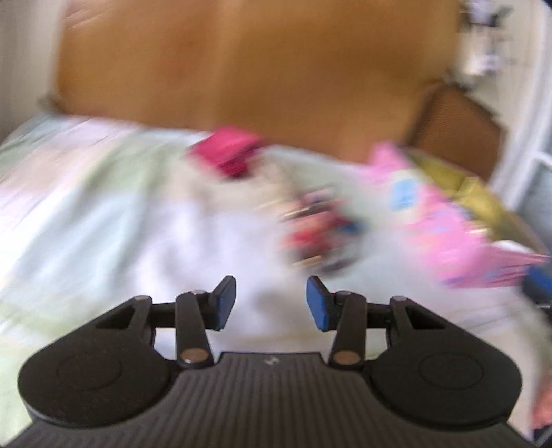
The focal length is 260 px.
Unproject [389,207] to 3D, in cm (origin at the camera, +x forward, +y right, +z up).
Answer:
(36.4, 18.2, 2.2)

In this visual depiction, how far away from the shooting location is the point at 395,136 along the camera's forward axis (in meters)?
0.454

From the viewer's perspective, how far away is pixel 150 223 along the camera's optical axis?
0.213 m

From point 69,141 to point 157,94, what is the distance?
174mm

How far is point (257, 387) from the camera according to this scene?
49 millimetres

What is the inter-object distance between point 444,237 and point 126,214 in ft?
1.113

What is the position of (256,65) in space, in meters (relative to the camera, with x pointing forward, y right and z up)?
(0.357, -0.022, 0.251)

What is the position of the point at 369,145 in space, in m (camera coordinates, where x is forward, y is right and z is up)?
(0.465, 0.194, 0.152)

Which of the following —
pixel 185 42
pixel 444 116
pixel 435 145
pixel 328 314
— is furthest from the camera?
pixel 435 145

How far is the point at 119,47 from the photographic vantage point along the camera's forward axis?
30.5cm

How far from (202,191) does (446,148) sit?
51.2cm

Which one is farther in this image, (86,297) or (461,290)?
(461,290)

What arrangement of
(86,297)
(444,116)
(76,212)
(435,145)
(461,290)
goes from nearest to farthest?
1. (86,297)
2. (76,212)
3. (461,290)
4. (444,116)
5. (435,145)

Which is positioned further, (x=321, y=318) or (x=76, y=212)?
(x=76, y=212)

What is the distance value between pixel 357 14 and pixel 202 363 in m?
0.477

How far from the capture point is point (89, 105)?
0.361m

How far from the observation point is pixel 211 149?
1.068 feet

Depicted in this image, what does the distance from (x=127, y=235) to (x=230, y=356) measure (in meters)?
0.174

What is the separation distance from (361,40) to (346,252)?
1.159ft

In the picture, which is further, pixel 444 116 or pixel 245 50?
pixel 444 116

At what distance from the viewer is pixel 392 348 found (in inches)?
2.37

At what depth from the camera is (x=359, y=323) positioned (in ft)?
0.252

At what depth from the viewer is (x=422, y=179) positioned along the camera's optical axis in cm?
30.1
